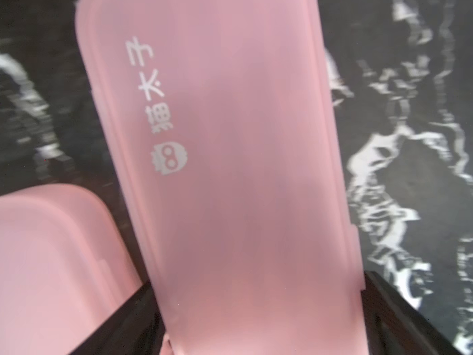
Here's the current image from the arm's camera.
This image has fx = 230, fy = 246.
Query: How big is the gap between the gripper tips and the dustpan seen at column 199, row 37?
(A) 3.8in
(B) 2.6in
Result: (A)
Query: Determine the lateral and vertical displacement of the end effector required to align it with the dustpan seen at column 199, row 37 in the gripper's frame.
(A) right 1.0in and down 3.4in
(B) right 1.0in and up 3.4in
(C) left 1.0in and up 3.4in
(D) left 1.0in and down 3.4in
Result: (C)
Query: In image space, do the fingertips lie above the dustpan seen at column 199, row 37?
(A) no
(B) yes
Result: (A)
